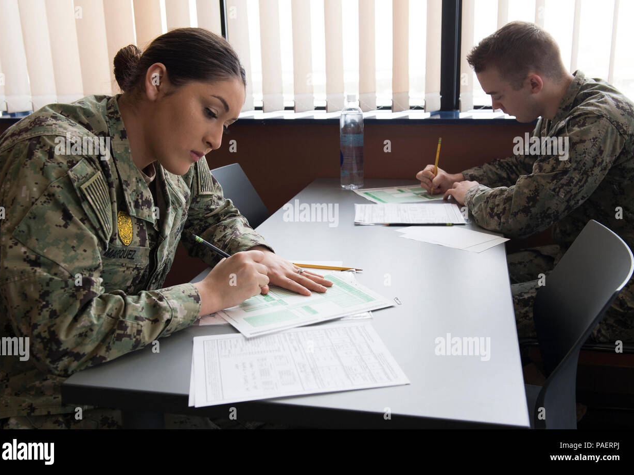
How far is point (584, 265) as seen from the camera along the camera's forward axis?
1.22 m

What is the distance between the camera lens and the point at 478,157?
7.66 feet

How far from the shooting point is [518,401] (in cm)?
77

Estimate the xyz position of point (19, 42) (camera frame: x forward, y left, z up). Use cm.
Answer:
(268, 144, 95)

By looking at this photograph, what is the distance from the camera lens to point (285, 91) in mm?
2557

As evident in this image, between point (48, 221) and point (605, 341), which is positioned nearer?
point (48, 221)

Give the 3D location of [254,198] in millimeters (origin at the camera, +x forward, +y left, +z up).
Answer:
(2175, 246, 155)

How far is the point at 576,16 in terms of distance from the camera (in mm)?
2142

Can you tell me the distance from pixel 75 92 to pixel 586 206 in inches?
90.8

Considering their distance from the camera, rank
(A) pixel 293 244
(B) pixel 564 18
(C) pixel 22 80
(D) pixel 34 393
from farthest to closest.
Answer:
(C) pixel 22 80 → (B) pixel 564 18 → (A) pixel 293 244 → (D) pixel 34 393

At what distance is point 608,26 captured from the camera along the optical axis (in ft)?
7.04

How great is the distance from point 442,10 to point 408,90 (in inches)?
13.9

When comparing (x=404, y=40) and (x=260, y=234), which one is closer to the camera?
(x=260, y=234)

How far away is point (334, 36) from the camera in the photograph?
2.37m

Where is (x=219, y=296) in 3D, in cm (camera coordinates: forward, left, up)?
(106, 19, -11)

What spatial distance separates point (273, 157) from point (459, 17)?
39.5 inches

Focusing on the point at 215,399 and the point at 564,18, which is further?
the point at 564,18

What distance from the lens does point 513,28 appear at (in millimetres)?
1809

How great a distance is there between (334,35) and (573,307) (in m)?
1.62

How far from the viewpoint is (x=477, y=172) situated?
2126 millimetres

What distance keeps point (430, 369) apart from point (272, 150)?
1821 millimetres

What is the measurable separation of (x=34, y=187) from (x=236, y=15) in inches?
70.5

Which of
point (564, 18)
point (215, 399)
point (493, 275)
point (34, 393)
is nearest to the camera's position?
point (215, 399)
